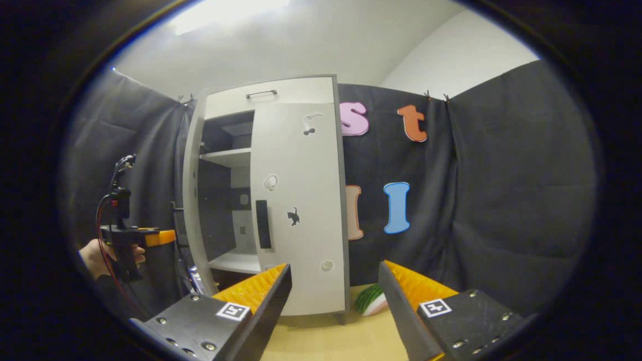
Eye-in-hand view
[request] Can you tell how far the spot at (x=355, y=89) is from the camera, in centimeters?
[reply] 93.7
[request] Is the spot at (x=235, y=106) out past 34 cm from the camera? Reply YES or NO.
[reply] YES.
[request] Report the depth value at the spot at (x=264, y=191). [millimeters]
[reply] 492
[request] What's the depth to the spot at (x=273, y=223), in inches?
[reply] 19.1
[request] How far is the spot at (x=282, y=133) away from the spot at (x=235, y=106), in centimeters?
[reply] 25.0
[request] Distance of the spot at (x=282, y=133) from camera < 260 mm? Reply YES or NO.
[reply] NO.
